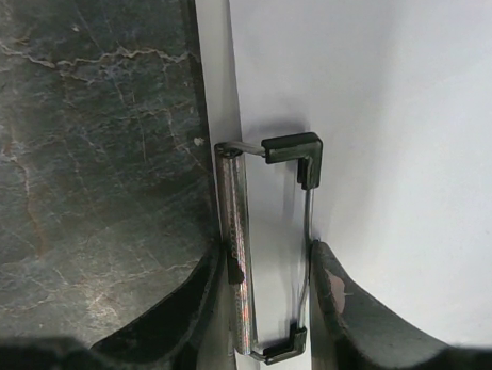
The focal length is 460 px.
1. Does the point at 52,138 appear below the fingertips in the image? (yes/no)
no
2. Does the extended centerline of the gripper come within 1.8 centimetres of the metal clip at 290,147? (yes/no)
no
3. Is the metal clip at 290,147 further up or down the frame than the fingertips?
up
